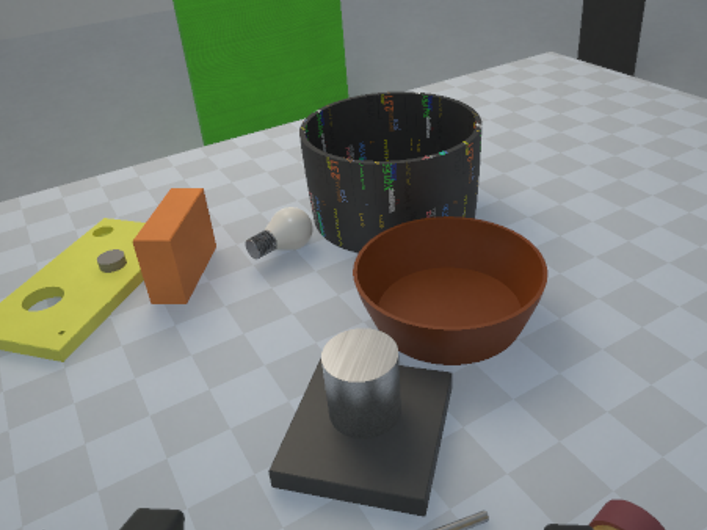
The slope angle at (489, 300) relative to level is 0°.
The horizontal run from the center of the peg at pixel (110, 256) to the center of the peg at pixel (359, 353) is 24 centimeters.
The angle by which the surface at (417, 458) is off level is 0°.
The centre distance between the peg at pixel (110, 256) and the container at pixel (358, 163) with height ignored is 22 centimeters.
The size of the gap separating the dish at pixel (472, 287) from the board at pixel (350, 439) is 1 centimeter.
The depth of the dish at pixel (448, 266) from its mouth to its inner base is 3 centimeters.
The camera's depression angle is 35°.
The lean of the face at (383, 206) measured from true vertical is 2°.
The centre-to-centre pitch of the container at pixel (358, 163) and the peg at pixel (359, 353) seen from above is 23 centimeters.
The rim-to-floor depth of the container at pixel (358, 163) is 7 centimeters.
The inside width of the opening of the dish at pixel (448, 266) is 11 centimeters.
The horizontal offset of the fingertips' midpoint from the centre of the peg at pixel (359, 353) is 17 centimeters.
